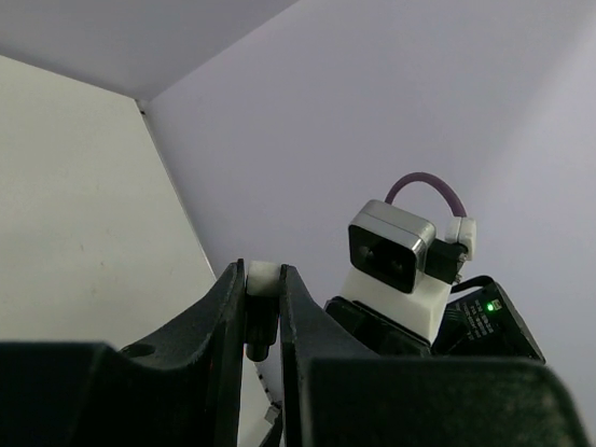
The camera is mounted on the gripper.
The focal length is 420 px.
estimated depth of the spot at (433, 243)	0.227 m
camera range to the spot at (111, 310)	0.557 m
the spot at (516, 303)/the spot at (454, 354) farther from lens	the spot at (516, 303)
